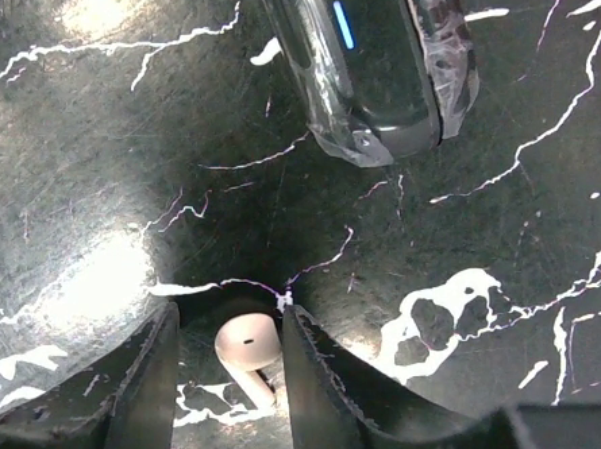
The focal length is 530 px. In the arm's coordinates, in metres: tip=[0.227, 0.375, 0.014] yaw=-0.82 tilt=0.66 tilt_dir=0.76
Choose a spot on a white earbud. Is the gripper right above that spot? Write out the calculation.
White earbud: at (246, 343)
Going straight down, the gripper lands at: (228, 310)
Error right in the image ≈ 0.005 m
Error up in the image ≈ -0.009 m
Image right, in the arm's axes = (cos(yaw), sin(yaw)) = (cos(-0.82), sin(-0.82)) = (0.682, -0.731)
Image up, in the arm's axes = (-sin(yaw), cos(yaw)) = (0.731, 0.682)
Move = error right · image right + error up · image up = 0.005 · (0.682, -0.731) + (-0.009) · (0.731, 0.682) = (-0.003, -0.010) m
Goal = tip + move = (0.227, 0.375) + (-0.003, -0.010) = (0.224, 0.365) m
Length of the move = √((-0.003)² + (-0.010)²) = 0.010 m
Lined up (within 0.02 m)? 0.010 < 0.02, so yes
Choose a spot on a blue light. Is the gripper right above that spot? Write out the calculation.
Blue light: at (339, 8)
Going straight down, the gripper lands at: (228, 310)
Error right in the image ≈ 0.025 m
Error up in the image ≈ 0.075 m
Image right, in the arm's axes = (cos(yaw), sin(yaw)) = (cos(-0.82), sin(-0.82)) = (0.682, -0.731)
Image up, in the arm's axes = (-sin(yaw), cos(yaw)) = (0.731, 0.682)
Move = error right · image right + error up · image up = 0.025 · (0.682, -0.731) + 0.075 · (0.731, 0.682) = (0.072, 0.033) m
Goal = tip + move = (0.227, 0.375) + (0.072, 0.033) = (0.299, 0.408) m
Length of the move = √(0.072² + 0.033²) = 0.079 m
Lined up (within 0.02 m)? 0.079 ≥ 0.02, so no
